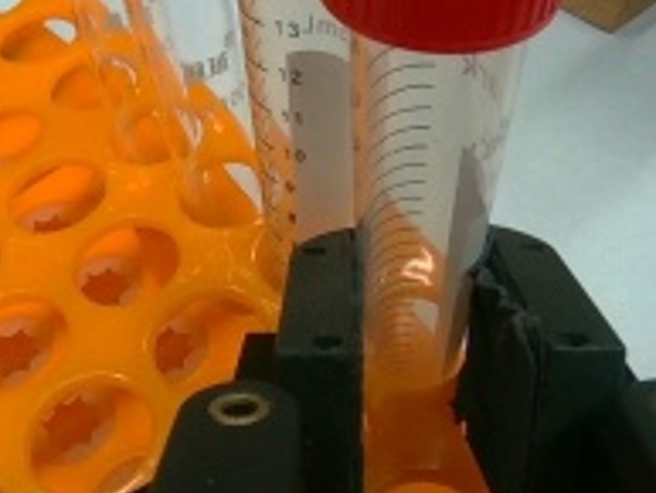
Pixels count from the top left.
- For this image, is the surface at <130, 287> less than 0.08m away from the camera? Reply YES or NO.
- NO
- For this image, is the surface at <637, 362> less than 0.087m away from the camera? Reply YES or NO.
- NO
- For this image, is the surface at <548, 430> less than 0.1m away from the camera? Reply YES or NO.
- YES
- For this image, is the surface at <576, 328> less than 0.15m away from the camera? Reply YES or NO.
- YES
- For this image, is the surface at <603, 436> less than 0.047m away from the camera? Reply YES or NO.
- NO
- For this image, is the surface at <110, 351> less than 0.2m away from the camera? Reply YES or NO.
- YES
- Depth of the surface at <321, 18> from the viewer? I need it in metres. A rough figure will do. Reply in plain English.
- By my estimate, the surface at <321, 18> is 0.07m from the camera.
